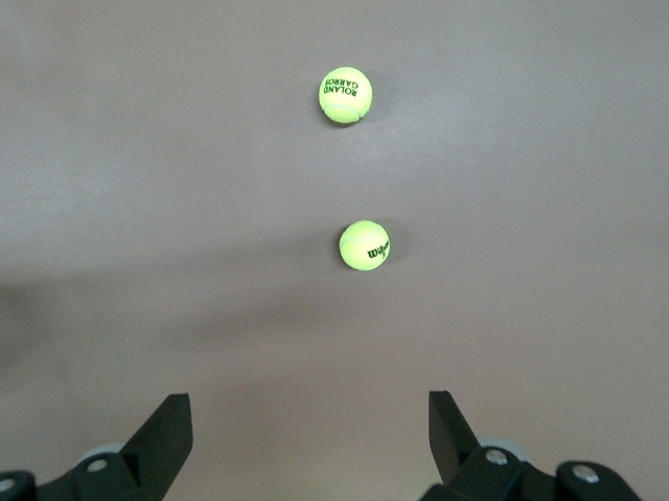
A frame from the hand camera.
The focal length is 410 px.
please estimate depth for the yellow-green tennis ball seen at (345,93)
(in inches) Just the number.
19

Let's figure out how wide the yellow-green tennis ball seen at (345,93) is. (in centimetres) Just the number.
7

